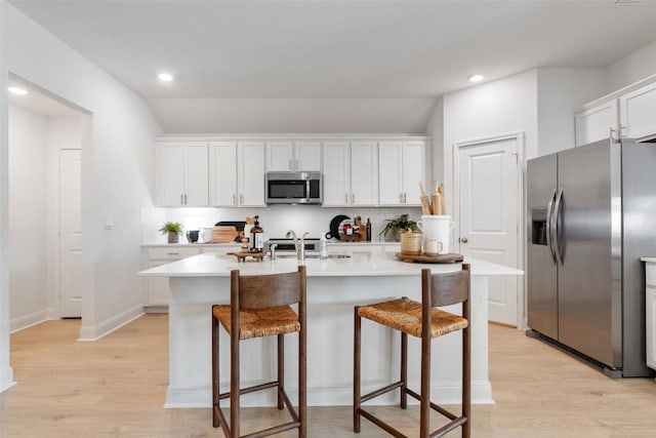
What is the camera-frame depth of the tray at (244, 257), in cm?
236.5
